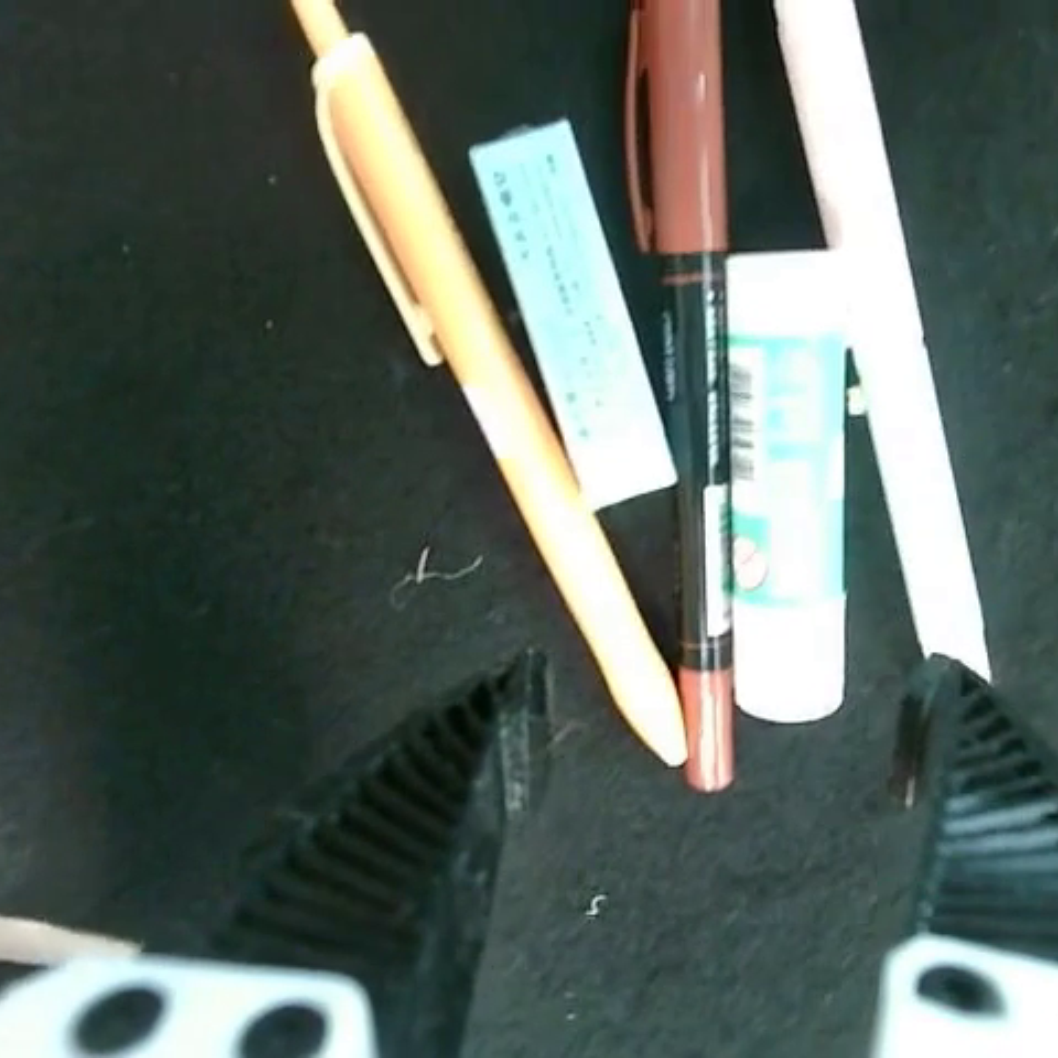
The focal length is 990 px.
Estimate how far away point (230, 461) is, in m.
0.17
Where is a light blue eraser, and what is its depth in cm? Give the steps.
Pixel: (571, 309)
Edge pixels: (516, 131), (631, 497)
Span in the image = √((631 - 516)² + (497 - 131)²) = 384 px
Real span ≈ 6.6 cm
Depth = focal length × real span / span in the image = 990 × 6.6 / 384 = 17.0 cm
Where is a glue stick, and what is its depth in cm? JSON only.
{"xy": [785, 519], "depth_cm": 17.6}
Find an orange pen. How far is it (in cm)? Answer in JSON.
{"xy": [479, 351], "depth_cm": 16.8}
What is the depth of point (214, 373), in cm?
17.1
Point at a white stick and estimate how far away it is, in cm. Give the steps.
Pixel: (887, 333)
Edge pixels: (852, 345), (921, 331)
Span in the image = √((921 - 852)² + (345 - 331)²) = 70 px
Real span ≈ 1.3 cm
Depth = focal length × real span / span in the image = 990 × 1.3 / 70 = 18.4 cm
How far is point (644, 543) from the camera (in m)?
0.19
